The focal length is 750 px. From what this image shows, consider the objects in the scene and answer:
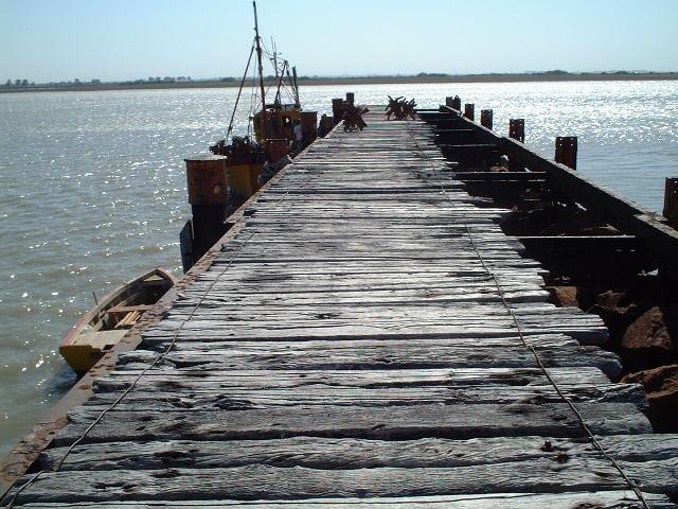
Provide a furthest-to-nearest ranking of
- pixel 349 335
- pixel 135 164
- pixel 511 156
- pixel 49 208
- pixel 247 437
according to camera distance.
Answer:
pixel 135 164 → pixel 49 208 → pixel 511 156 → pixel 349 335 → pixel 247 437

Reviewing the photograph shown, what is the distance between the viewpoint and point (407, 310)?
4.72 m

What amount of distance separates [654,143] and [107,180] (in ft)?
102

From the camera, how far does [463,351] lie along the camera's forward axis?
4.02 m

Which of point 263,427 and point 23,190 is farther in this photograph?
point 23,190

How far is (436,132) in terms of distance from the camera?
17469 mm

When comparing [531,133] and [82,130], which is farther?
[82,130]

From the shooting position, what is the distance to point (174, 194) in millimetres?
30750

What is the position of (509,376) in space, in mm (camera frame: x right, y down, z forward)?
(843, 607, 3697)

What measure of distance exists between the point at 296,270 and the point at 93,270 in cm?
1324

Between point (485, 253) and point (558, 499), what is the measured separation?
3.35 m

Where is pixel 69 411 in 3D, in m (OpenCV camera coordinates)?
(-1.24, 0.73, 3.44)

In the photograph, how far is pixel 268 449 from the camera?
10.2 feet

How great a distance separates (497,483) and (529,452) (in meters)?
0.26

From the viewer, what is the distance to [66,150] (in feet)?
178

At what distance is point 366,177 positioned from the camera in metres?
10.1

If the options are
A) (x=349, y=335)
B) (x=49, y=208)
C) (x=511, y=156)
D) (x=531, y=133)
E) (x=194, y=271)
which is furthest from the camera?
(x=531, y=133)

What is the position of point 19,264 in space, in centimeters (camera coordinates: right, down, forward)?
(-788, 25, 1839)

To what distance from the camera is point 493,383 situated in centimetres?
365

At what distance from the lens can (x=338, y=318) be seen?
4609mm

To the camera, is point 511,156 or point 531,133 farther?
point 531,133

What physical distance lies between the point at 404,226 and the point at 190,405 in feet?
12.8

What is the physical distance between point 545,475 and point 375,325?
1.74 m
